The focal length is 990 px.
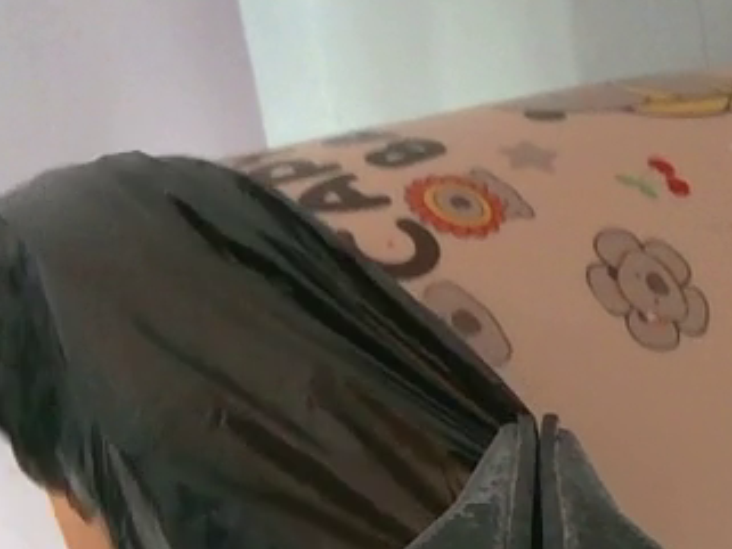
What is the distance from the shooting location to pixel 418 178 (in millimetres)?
232

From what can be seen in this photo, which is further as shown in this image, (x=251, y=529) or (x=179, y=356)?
(x=179, y=356)

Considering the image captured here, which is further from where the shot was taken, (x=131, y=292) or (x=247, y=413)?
(x=131, y=292)

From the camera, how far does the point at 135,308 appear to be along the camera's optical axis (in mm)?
208

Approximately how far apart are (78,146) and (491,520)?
27.44 inches

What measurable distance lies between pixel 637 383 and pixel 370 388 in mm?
60

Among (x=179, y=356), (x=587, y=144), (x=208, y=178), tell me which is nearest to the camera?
(x=179, y=356)

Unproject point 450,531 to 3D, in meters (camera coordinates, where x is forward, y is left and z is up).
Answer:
(0.099, -0.009, -0.026)

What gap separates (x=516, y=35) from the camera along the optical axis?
0.46m

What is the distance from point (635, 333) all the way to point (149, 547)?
0.11 metres

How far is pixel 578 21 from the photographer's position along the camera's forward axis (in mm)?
413

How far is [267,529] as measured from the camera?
17.6 centimetres

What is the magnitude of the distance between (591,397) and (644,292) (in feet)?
0.11

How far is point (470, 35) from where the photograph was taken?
488mm

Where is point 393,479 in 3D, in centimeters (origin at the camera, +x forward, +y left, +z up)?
(17.6, -0.5, -3.7)

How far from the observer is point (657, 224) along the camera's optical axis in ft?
0.77

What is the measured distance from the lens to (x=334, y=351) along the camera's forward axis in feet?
0.63

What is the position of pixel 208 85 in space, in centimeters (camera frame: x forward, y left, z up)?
(78.5, 11.4, 14.2)

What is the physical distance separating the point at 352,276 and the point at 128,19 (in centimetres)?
60.0

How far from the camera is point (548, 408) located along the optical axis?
0.19 m

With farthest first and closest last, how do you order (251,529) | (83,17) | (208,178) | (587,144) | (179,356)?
1. (83,17)
2. (587,144)
3. (208,178)
4. (179,356)
5. (251,529)

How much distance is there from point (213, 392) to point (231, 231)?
0.04m

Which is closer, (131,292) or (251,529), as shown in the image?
(251,529)
